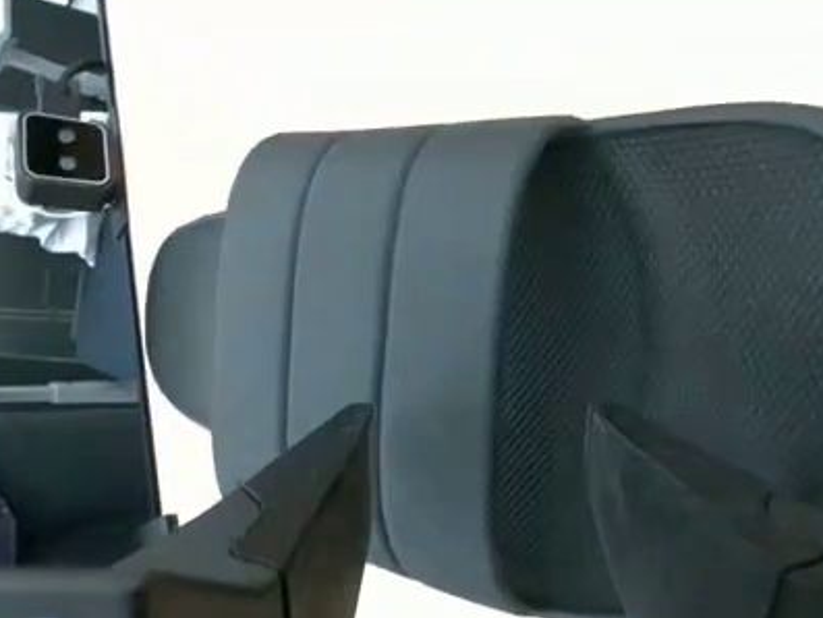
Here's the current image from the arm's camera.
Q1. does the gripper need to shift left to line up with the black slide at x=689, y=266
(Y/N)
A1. N

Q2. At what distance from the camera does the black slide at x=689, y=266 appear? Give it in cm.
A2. Estimated at 10.4 cm.

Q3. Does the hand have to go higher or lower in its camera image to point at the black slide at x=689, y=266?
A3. Up, in its own frame.

